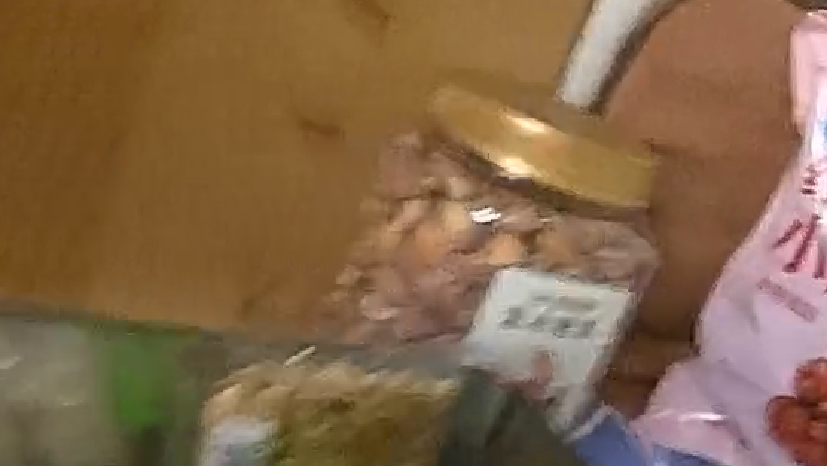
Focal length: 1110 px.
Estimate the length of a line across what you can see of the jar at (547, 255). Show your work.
Physical size ≈ 11.1 cm
Endpoints: (374, 190), (643, 292)
Size in the image = √((643 - 374)² + (292 - 190)²) = 288 px
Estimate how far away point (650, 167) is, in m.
0.41
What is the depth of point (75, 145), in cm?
40.8
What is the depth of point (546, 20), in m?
0.45
